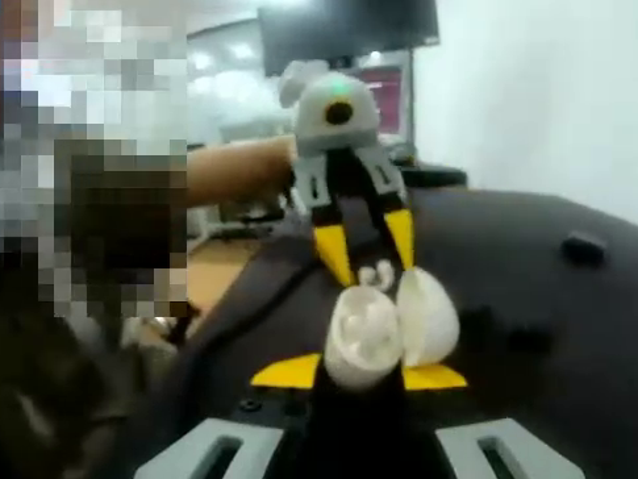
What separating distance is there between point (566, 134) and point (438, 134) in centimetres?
117.7

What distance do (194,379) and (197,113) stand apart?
2998 millimetres

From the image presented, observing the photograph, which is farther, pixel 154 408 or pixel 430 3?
pixel 430 3

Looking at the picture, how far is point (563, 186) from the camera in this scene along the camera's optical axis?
0.541 m

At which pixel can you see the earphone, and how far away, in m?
(375,275), 0.204 m

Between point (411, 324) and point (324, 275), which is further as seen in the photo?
point (324, 275)

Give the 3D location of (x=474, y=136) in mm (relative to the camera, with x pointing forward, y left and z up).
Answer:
(1094, -714, 488)

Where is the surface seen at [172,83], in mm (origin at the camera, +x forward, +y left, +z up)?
(2266, 1573, 1557)

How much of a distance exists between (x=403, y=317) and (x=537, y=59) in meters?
0.937

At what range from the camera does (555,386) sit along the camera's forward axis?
79mm

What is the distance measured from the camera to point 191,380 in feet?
0.373

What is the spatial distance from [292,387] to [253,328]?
0.259ft

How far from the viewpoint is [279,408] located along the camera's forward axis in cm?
7.5

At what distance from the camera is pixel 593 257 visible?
0.182m

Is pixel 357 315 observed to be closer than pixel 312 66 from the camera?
Yes

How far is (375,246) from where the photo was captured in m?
0.283

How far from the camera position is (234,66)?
235.4 cm

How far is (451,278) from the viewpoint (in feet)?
0.659
